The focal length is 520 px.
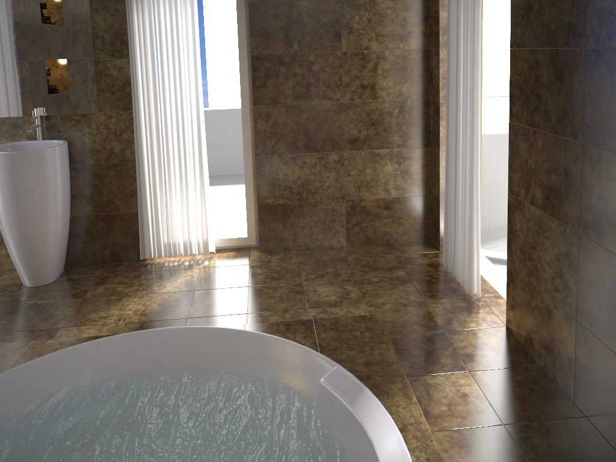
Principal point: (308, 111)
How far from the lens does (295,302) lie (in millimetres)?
3013

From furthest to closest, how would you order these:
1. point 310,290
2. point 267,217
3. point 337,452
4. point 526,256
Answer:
point 267,217, point 310,290, point 526,256, point 337,452

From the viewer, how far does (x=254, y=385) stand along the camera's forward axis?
216 cm

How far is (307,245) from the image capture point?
379 cm

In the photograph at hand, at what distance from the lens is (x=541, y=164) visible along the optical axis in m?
2.27

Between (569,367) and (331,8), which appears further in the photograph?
(331,8)

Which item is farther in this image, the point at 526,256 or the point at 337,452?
the point at 526,256

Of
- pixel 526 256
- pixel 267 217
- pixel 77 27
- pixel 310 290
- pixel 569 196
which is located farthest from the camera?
pixel 267 217

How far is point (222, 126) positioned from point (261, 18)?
2.85 meters

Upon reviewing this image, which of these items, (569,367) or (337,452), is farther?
(569,367)

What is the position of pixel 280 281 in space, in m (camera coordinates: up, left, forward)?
(-1.08, 0.18, 3.28)

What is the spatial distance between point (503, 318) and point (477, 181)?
0.73 meters

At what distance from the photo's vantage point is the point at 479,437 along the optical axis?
76.4 inches

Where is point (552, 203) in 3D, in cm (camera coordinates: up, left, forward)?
(-39, -103, 220)

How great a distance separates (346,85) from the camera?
368cm

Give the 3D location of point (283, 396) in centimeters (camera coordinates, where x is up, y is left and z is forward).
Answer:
(-114, 10, 208)

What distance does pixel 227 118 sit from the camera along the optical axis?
6207 mm

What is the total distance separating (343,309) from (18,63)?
2.61 metres

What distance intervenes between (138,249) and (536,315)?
2.60 m

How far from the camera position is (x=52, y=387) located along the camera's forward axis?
214 centimetres

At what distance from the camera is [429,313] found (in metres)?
2.84

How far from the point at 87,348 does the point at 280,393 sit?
34.2 inches

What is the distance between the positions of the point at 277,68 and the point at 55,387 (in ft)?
7.28
